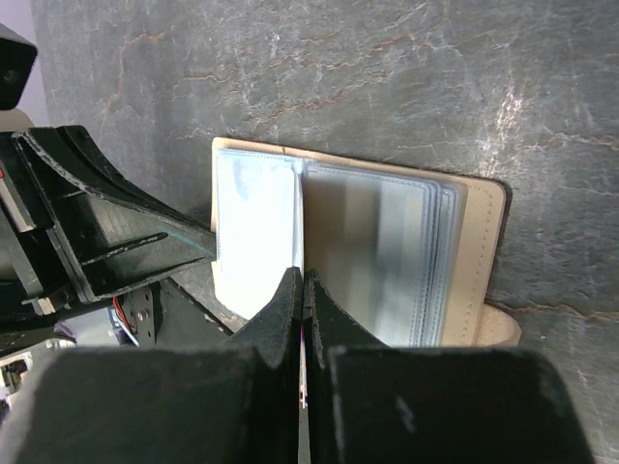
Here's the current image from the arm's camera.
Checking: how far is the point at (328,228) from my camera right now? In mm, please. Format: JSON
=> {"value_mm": 167}
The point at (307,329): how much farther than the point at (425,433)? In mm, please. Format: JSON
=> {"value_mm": 62}
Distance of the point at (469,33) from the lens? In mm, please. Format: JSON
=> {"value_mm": 116}
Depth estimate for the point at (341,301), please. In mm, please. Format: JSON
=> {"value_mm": 170}
